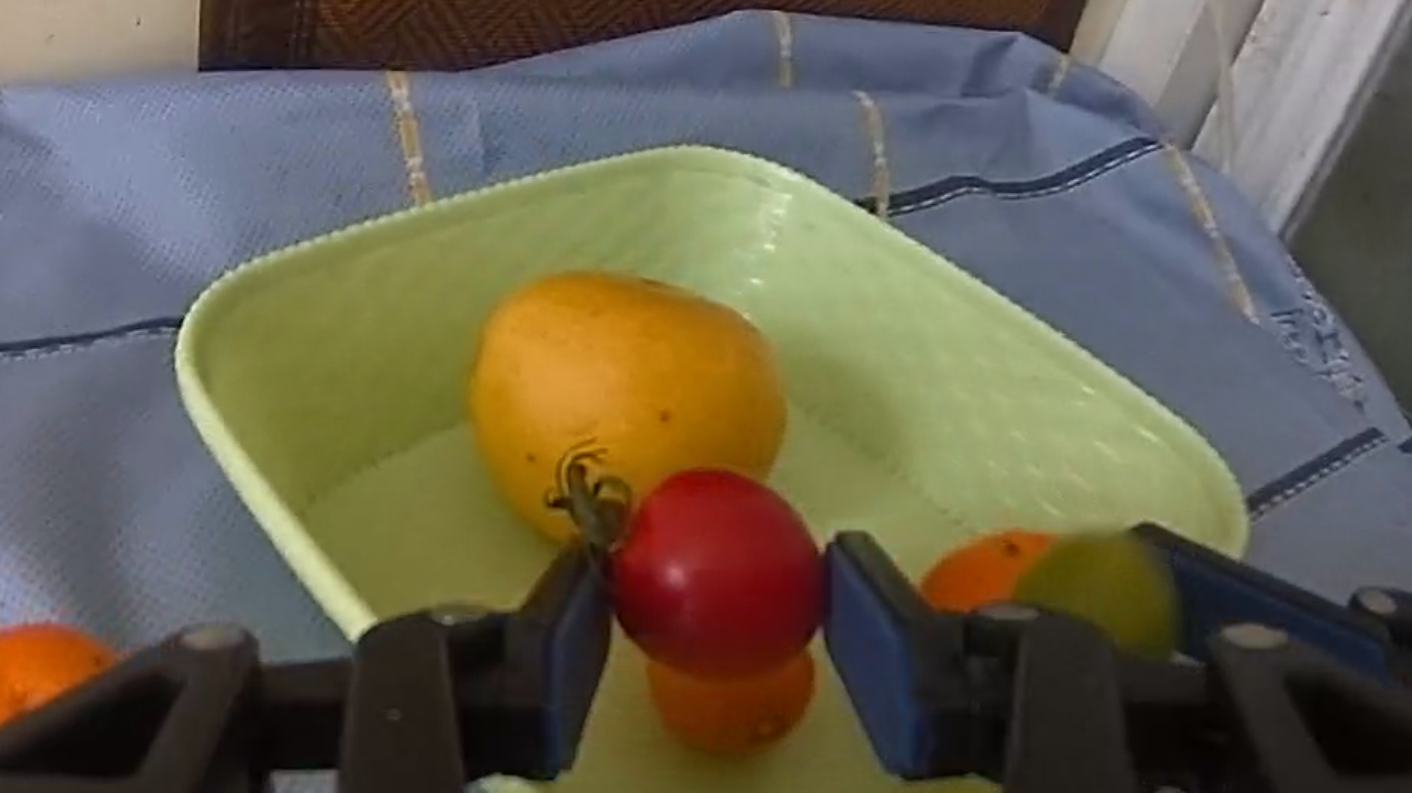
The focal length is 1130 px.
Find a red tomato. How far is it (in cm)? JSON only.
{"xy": [720, 580], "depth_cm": 14.2}
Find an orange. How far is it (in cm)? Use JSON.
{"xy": [14, 669], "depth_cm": 14.4}
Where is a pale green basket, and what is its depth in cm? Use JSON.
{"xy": [947, 417], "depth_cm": 27.8}
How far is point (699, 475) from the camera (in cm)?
15.4
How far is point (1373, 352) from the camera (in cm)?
48.6
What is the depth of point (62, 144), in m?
0.286
